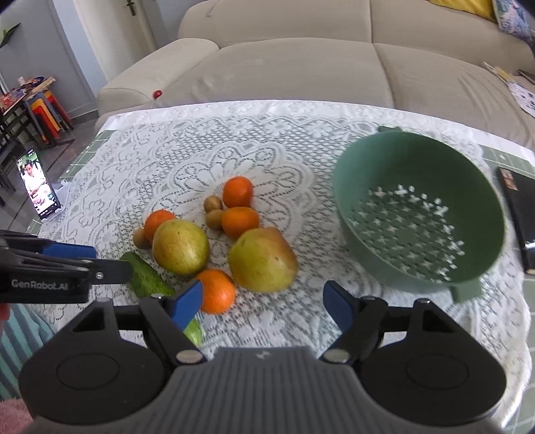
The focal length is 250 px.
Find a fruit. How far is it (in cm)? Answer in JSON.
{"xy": [262, 261], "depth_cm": 22.4}
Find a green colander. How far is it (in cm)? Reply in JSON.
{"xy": [420, 214], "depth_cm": 28.0}
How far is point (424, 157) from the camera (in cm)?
26.0
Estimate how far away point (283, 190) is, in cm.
34.1
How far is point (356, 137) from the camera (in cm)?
38.9
